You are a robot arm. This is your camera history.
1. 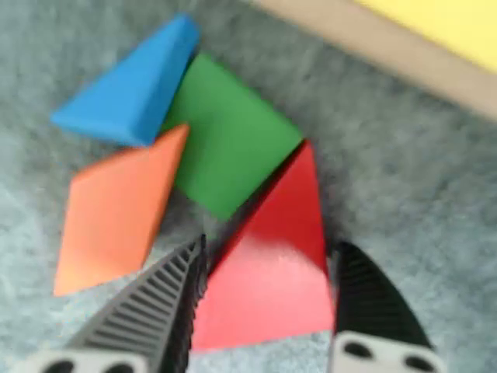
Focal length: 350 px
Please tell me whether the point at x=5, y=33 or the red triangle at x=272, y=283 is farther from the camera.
It's the red triangle at x=272, y=283.
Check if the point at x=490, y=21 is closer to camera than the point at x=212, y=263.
Yes
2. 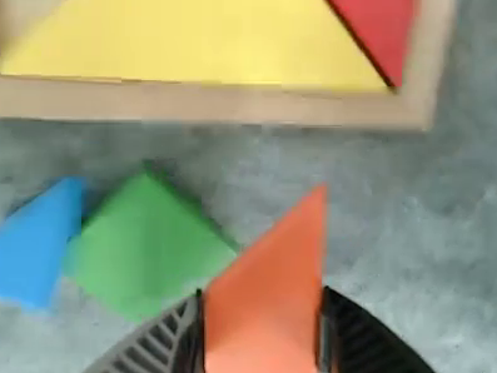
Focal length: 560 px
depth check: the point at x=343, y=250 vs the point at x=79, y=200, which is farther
Probably the point at x=343, y=250.
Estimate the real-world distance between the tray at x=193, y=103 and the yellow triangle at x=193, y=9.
Somewhere around 0.9 inches.
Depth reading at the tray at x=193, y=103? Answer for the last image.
Estimated at 5.7 inches.
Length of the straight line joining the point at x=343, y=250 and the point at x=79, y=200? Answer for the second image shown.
Roughly 3.3 inches.
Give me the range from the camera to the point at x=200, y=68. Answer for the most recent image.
Somewhere near 5.6 inches.
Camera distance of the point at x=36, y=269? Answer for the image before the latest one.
4.9 inches or so.
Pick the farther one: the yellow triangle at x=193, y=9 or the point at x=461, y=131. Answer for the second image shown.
The point at x=461, y=131 lies farther out.
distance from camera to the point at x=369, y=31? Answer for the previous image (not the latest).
Somewhere near 3.4 inches.
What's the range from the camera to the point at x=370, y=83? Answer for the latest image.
Close to 5.8 inches.
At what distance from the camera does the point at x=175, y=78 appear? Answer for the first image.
3.5 inches or so.
